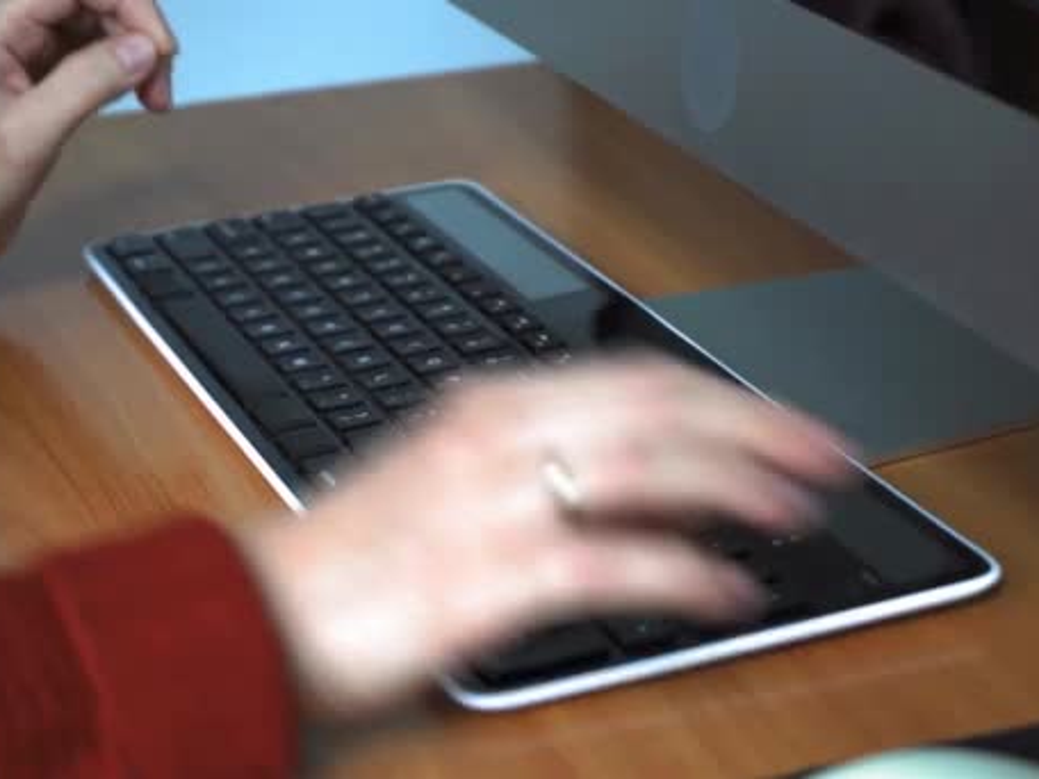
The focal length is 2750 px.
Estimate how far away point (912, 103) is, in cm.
81.8
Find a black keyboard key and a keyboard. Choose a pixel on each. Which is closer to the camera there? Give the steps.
Black keyboard key: pixel (547, 654), depth ≈ 75.6 cm
Keyboard: pixel (379, 370), depth ≈ 91.2 cm
Depths: 75.6 < 91.2
Closer to the camera: black keyboard key
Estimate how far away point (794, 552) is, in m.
0.798
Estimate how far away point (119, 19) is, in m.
1.098
